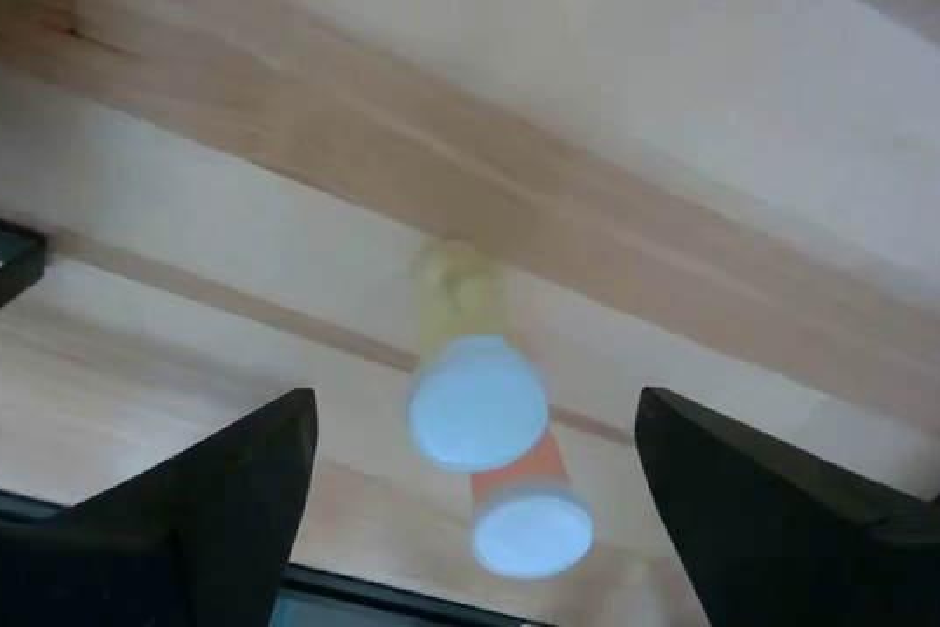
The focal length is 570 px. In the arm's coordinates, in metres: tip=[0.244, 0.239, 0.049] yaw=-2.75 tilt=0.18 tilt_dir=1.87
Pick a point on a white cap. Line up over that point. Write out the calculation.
White cap: at (479, 394)
Where the gripper would land: (478, 411)
Gap right in the picture ≈ 0.000 m
Gap up in the picture ≈ 0.004 m
Picture right, in the arm's axes = (cos(yaw), sin(yaw)) = (cos(-2.75), sin(-2.75)) = (-0.924, -0.382)
Picture up, in the arm's axes = (-sin(yaw), cos(yaw)) = (0.382, -0.924)
Move = gap right × picture right + gap up × picture up = 0.000 × (-0.924, -0.382) + 0.004 × (0.382, -0.924) = (0.002, -0.004) m
New position = tip + move = (0.244, 0.239) + (0.002, -0.004) = (0.246, 0.235) m
Length of the move = √(0.002² + (-0.004)²) = 0.004 m
Already lined up (within 0.02 m)? 0.004 < 0.02, so yes
